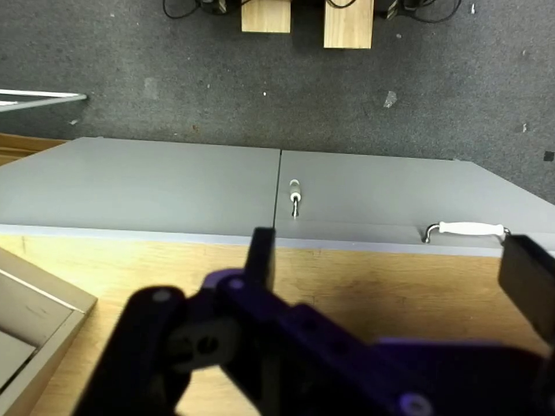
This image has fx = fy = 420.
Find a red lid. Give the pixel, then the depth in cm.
The camera can't see the red lid from here.

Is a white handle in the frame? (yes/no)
Yes.

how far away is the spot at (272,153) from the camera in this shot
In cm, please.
136.7 centimeters.

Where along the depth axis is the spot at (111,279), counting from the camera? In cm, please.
61.1 centimeters.

